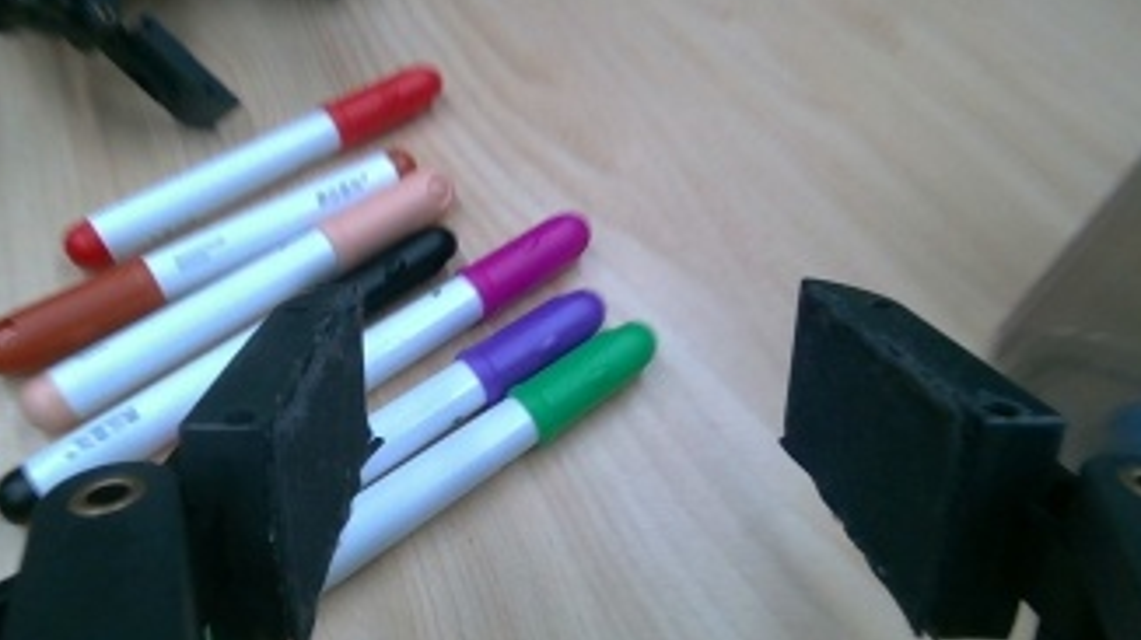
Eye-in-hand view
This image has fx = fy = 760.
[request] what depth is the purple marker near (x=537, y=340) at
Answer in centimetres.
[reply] 21
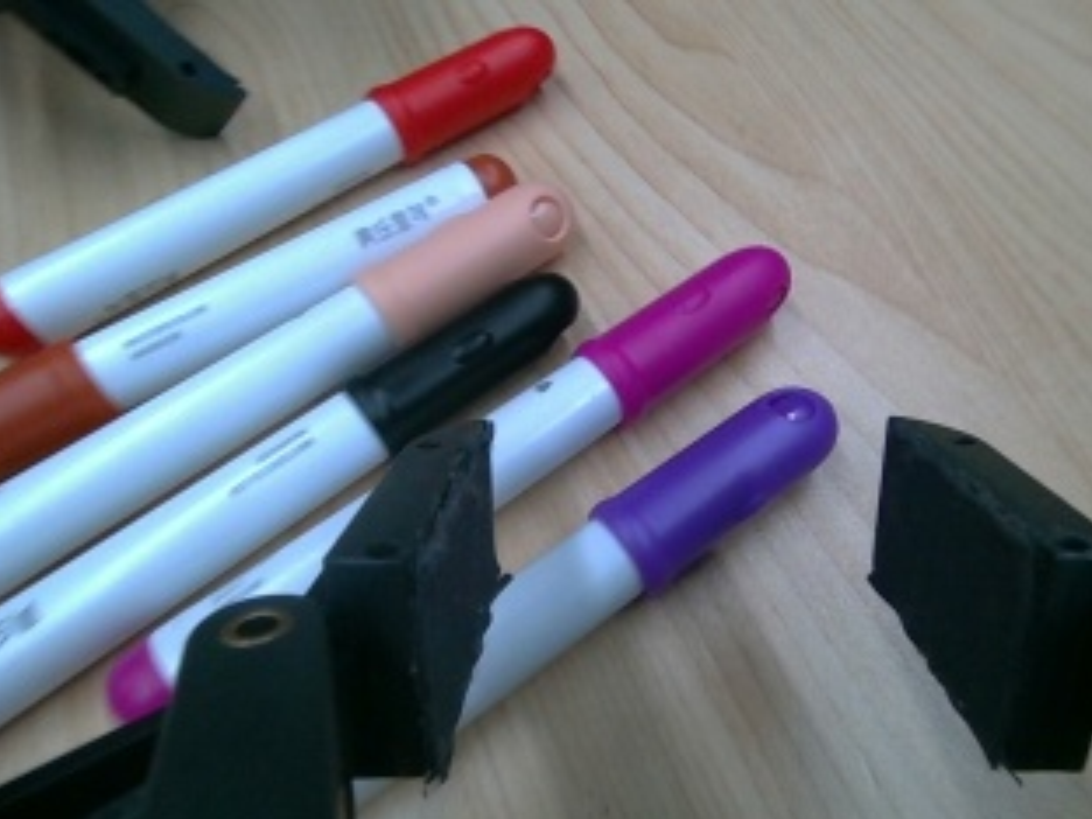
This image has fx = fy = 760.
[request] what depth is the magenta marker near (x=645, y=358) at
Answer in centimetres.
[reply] 14
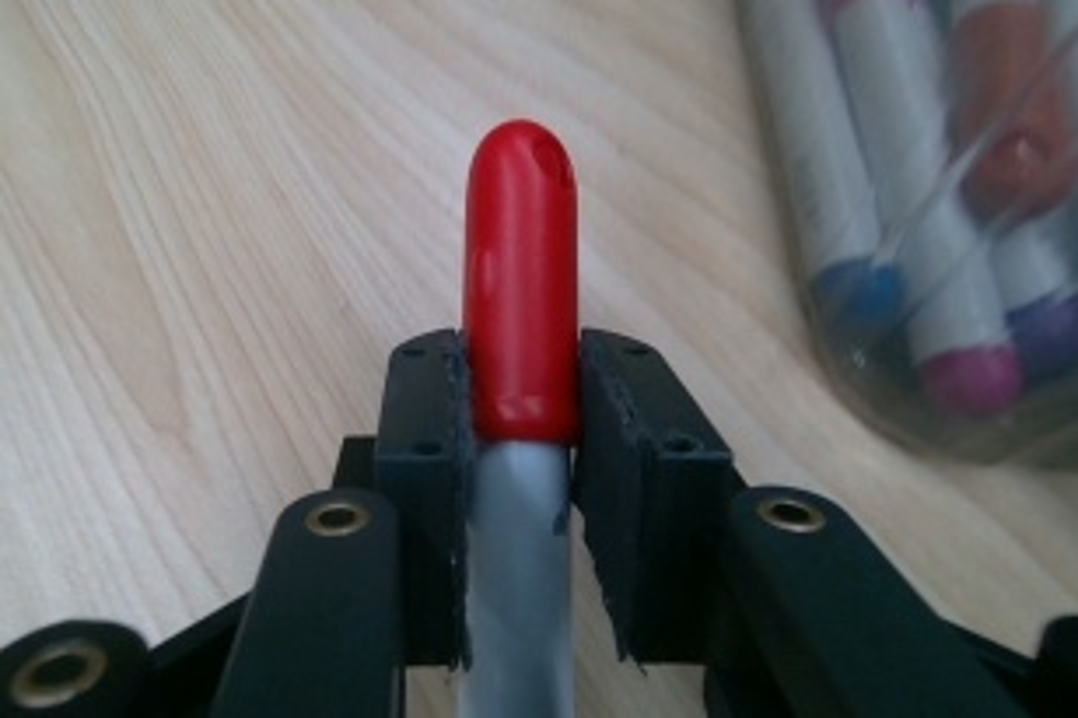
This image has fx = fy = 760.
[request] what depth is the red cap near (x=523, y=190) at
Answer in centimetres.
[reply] 11
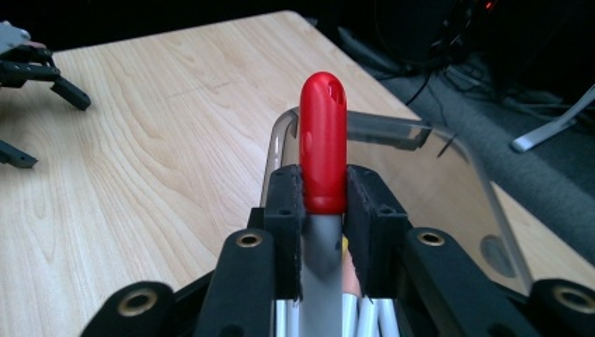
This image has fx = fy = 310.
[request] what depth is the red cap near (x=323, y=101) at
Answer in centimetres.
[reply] 11
